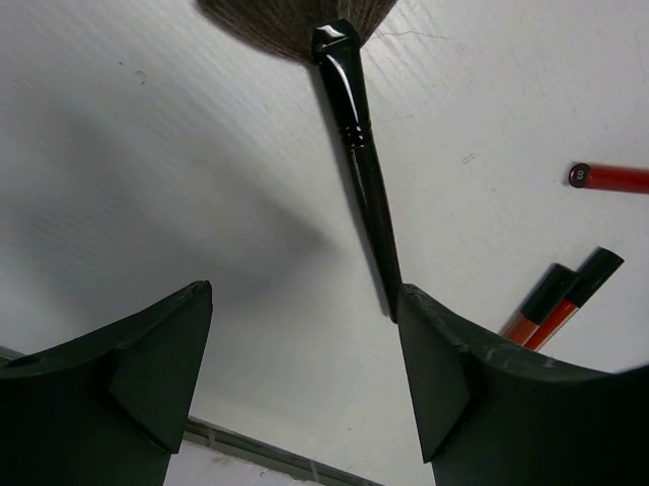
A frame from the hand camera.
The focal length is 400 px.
**Question:** What is the projected distance from the fingertips to the brush at x=320, y=32 along the approach direction?
**Answer:** roughly 6.1 cm

**Question:** How far left or right of the fingertips is the brush at x=320, y=32?
**Answer:** right 0.6 cm

